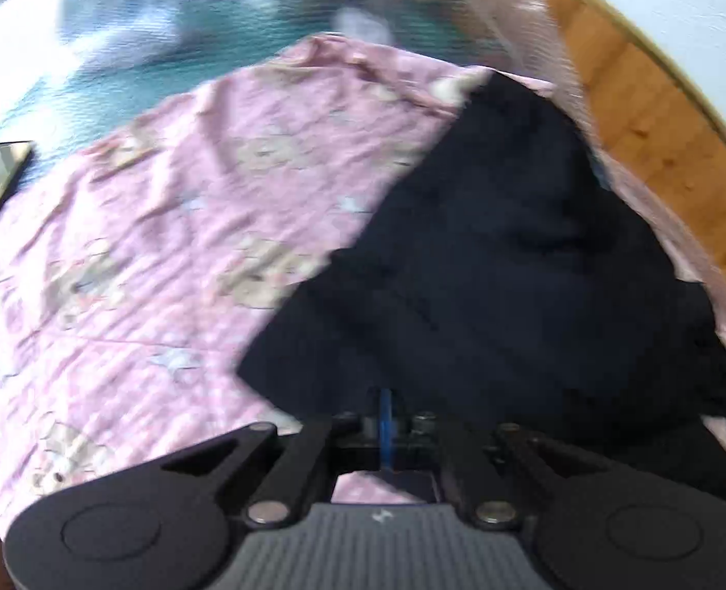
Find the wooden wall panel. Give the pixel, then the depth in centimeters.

(x=654, y=131), 42.8 centimetres

